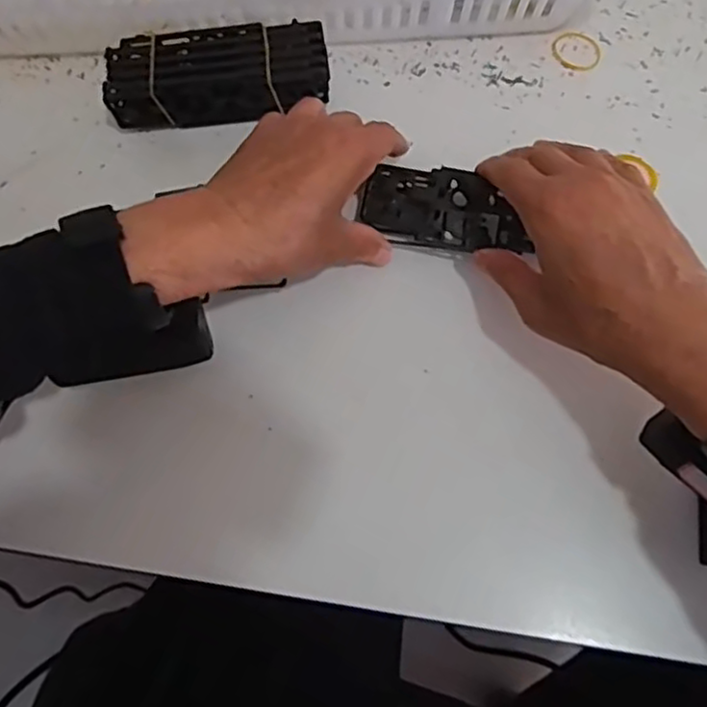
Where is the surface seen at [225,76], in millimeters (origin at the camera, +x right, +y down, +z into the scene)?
(-75, -166, 380)

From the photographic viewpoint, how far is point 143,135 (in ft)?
1.363

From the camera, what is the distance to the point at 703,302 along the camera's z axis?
27.3cm

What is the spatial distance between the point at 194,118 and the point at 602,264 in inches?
10.12

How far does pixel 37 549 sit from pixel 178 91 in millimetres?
251

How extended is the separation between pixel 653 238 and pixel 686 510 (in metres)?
0.152

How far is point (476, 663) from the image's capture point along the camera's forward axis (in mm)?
594

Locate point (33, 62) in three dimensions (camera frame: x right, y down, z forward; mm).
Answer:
(-213, -197, 432)

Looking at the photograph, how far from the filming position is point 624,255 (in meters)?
0.284

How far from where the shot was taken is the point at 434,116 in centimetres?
41.5

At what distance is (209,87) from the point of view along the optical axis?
38.5 centimetres

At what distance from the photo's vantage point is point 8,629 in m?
1.092

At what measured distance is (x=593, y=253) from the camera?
0.944ft

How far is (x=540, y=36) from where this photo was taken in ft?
1.389

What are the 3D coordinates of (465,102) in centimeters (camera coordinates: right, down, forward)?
(7.2, -16.5, 41.7)
